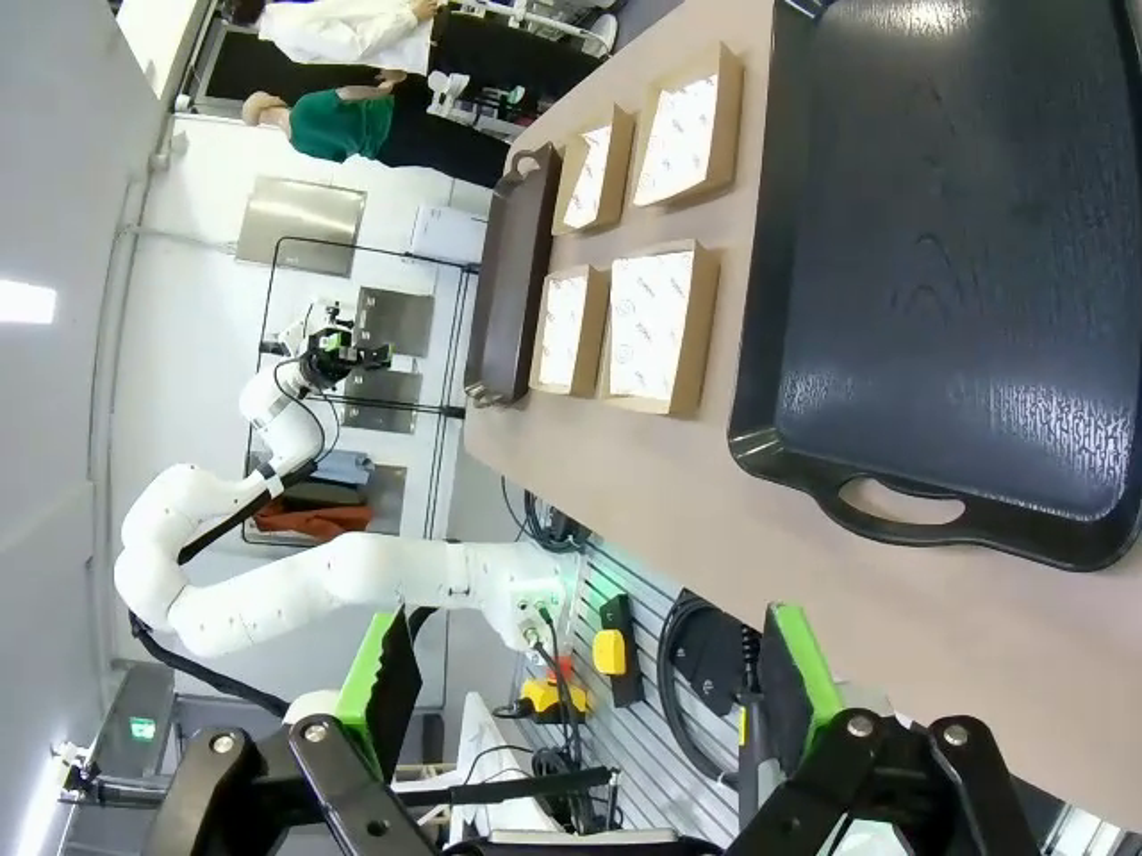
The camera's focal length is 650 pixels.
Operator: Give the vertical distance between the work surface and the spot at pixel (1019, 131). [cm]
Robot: 0.0 centimetres.
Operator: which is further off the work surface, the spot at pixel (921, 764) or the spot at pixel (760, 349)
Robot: The spot at pixel (921, 764).
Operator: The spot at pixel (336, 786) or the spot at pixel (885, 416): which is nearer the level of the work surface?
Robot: The spot at pixel (885, 416).
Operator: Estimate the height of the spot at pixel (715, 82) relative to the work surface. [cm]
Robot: 2.3 centimetres.
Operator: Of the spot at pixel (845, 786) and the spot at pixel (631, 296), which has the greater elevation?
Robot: The spot at pixel (845, 786).
